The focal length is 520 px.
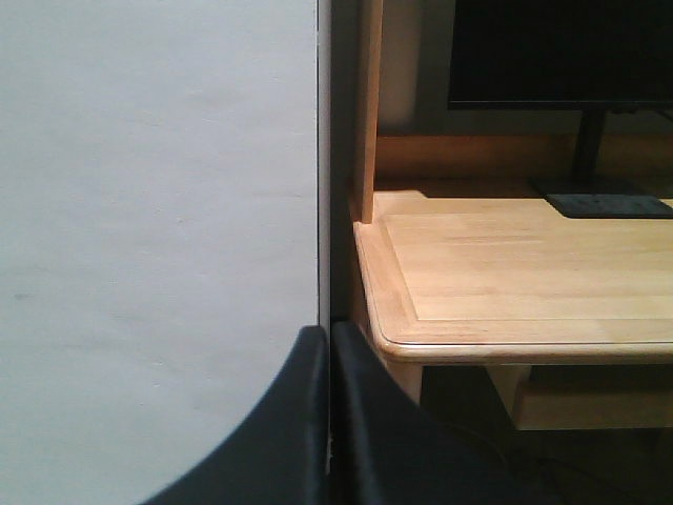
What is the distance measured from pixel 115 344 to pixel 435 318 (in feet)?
1.820

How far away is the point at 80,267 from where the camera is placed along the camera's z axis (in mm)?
790

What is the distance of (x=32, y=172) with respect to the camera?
2.399 ft

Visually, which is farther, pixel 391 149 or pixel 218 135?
pixel 391 149

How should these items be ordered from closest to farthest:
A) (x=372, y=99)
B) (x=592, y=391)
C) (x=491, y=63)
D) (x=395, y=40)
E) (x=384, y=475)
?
1. (x=384, y=475)
2. (x=592, y=391)
3. (x=372, y=99)
4. (x=491, y=63)
5. (x=395, y=40)

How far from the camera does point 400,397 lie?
0.086m

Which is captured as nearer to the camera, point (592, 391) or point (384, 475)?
point (384, 475)

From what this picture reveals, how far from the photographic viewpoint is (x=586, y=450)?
3.800 ft

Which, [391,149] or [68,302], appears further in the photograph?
[391,149]

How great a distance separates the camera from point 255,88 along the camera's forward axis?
2.269ft

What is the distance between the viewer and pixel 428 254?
2.220ft

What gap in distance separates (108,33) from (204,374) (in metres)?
0.536

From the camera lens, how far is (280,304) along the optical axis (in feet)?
2.700

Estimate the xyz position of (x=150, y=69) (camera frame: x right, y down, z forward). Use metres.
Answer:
(-0.227, -0.207, 0.679)

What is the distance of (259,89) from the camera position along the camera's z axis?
692mm

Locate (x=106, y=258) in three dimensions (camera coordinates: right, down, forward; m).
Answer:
(-0.328, 0.043, 0.785)

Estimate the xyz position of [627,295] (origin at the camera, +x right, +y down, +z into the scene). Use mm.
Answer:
(333, 73, 581)

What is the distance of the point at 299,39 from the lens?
668mm

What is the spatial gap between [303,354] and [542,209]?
800 millimetres

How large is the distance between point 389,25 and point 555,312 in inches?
23.96

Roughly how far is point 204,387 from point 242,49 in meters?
0.549

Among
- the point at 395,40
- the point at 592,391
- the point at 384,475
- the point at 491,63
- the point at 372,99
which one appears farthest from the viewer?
the point at 395,40

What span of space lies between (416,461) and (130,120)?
0.716m
